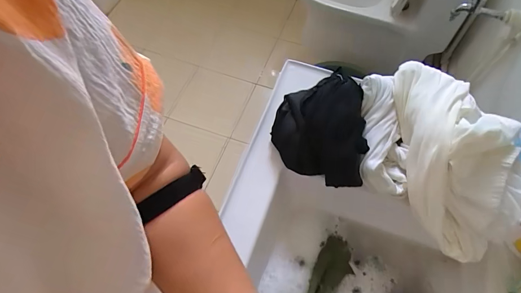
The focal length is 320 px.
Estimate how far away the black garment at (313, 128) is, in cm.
49.0
